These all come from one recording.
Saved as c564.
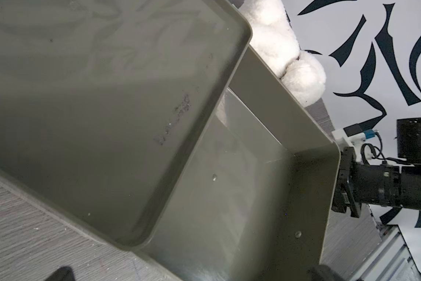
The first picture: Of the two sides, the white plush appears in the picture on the right.
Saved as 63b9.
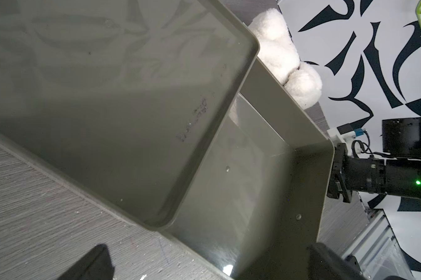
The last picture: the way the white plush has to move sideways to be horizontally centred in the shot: left.
